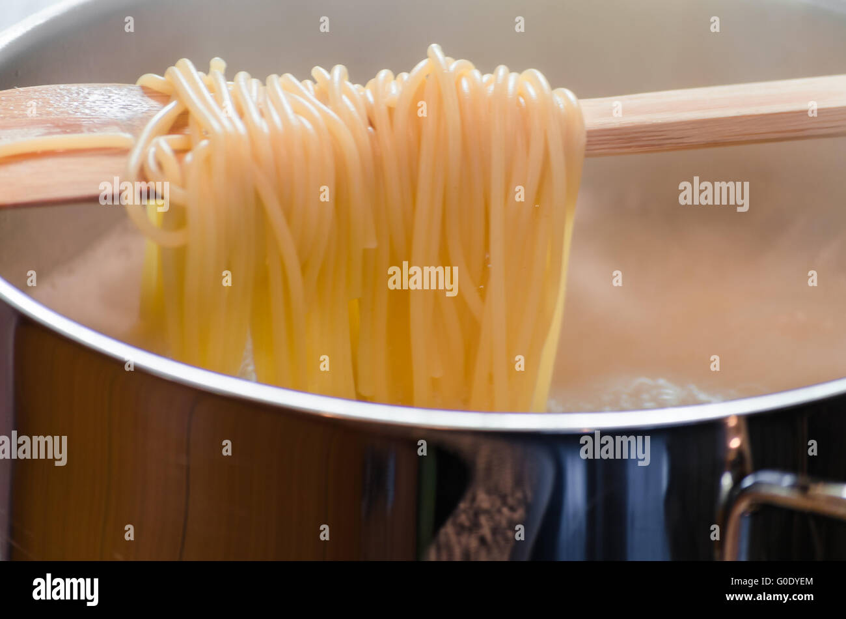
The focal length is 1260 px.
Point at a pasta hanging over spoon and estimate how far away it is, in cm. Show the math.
Position in the image: (361, 228)
Edges: (127, 208), (567, 251)
Size in the image = sqrt((567 - 127)^2 + (251 - 208)^2) = 442 px
Real size: about 11.0 cm
Depth = focal length * real size / size in the image = 1260 * 11.0 / 442 = 31.4 cm
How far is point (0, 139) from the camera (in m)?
0.287
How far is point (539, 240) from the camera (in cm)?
31.9
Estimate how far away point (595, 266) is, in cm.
41.3
